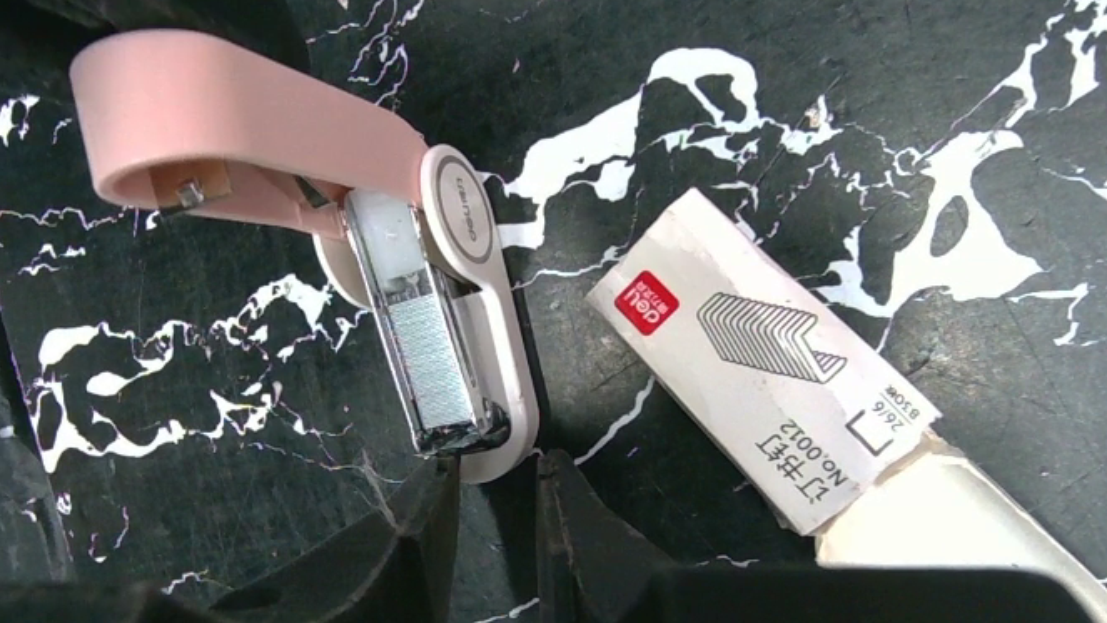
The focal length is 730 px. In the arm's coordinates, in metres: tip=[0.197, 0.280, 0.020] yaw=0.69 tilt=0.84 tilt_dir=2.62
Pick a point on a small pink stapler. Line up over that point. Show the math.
Small pink stapler: pixel (222, 139)
Where the gripper would land: (494, 465)
Gap right in the picture ≈ -0.009 m
Gap up in the picture ≈ 0.054 m
Picture right, in the arm's axes = (cos(yaw), sin(yaw)) = (cos(0.69), sin(0.69)) = (0.771, 0.637)
Picture up, in the arm's axes = (-sin(yaw), cos(yaw)) = (-0.637, 0.771)
Move = gap right * picture right + gap up * picture up = -0.009 * (0.771, 0.637) + 0.054 * (-0.637, 0.771) = (-0.041, 0.036) m
Goal = tip + move = (0.197, 0.280) + (-0.041, 0.036) = (0.156, 0.316) m
Length of the move = sqrt((-0.041)^2 + 0.036^2) = 0.055 m
Lined up before moving (within 0.02 m)? 0.055 >= 0.02, so no
